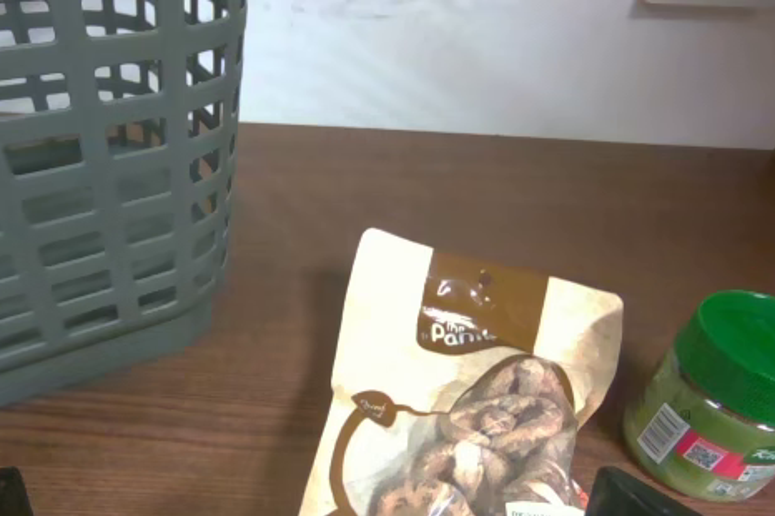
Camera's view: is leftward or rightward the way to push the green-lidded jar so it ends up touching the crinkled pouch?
leftward
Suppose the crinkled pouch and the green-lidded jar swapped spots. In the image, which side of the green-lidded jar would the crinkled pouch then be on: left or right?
right
